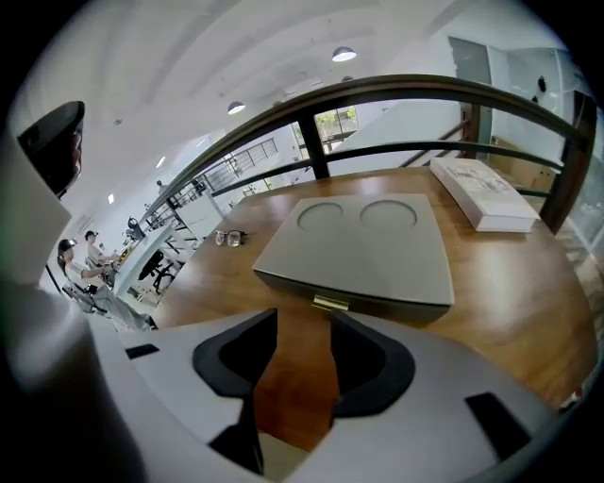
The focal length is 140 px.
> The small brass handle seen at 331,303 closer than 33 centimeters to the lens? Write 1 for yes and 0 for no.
1
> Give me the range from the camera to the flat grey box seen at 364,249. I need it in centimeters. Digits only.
16.3
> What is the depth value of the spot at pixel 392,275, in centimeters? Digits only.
12.9
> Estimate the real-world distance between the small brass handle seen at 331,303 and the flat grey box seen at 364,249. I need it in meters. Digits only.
0.075
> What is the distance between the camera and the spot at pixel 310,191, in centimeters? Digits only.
44.3
